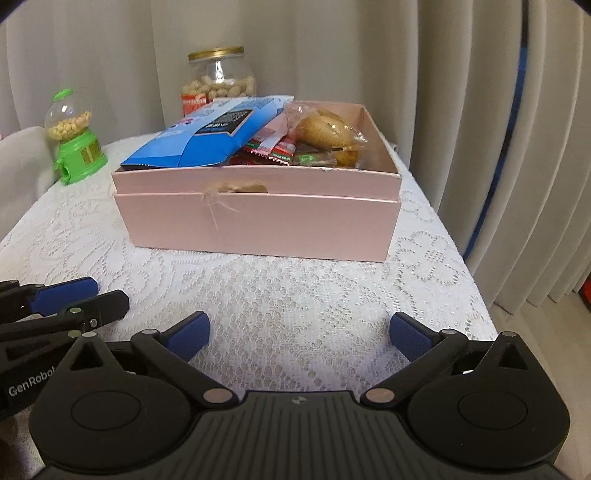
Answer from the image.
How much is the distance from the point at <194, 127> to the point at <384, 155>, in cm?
15.7cm
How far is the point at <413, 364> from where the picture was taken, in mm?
67mm
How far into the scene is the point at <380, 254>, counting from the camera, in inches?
8.2in
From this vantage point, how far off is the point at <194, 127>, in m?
0.190m
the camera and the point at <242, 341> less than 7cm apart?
no
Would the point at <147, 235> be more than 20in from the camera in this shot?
no
